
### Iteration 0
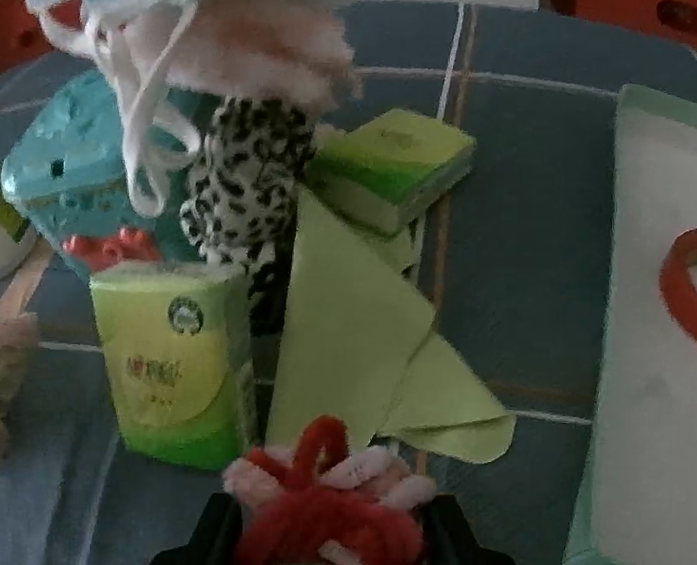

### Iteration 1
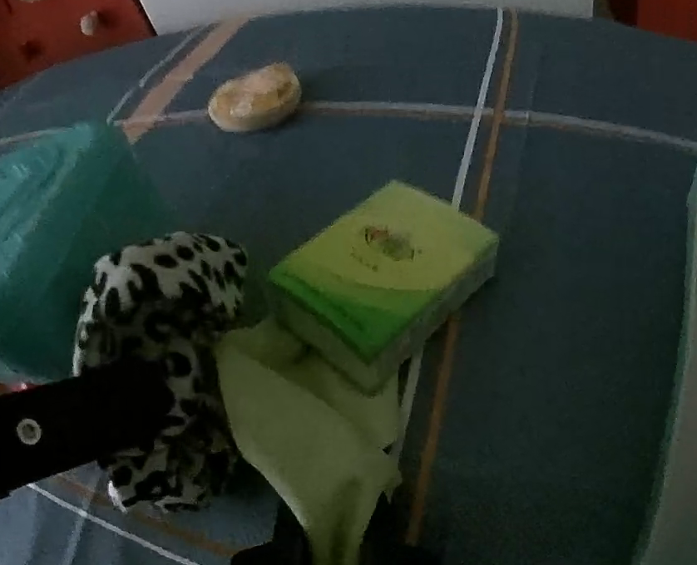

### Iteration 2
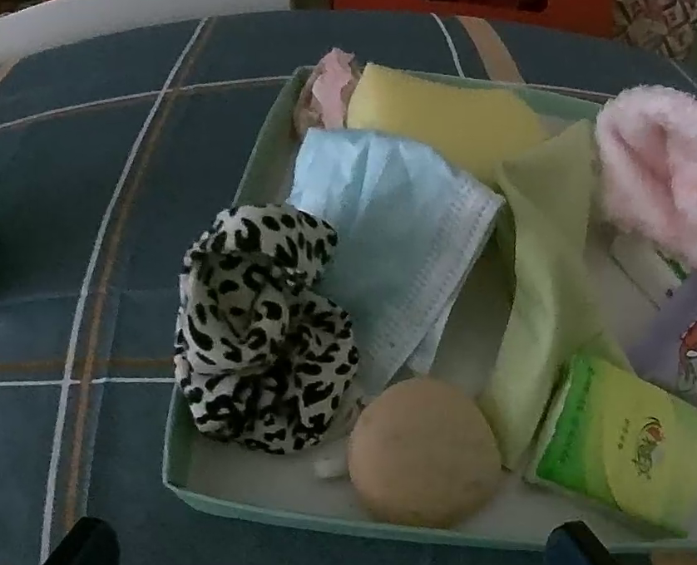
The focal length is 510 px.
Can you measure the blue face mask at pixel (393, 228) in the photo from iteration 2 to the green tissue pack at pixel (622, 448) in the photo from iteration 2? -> 4.1 inches.
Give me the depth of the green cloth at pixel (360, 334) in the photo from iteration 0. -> 6.4 inches.
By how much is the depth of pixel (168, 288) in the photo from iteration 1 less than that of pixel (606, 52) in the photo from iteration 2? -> 11.1 inches.
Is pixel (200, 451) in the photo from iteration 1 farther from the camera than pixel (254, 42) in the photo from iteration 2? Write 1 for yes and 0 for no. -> 0
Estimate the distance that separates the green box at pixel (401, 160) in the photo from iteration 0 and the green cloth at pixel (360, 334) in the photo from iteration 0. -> 3.2 inches.
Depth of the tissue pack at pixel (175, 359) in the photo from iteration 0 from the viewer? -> 5.5 inches.
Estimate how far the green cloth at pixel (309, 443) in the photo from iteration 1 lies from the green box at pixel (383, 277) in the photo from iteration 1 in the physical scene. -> 2.2 inches.
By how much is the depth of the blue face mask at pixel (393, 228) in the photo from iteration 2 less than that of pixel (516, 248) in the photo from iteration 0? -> 1.5 inches.
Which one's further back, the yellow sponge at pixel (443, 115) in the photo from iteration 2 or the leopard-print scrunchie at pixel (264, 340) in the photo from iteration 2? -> The yellow sponge.
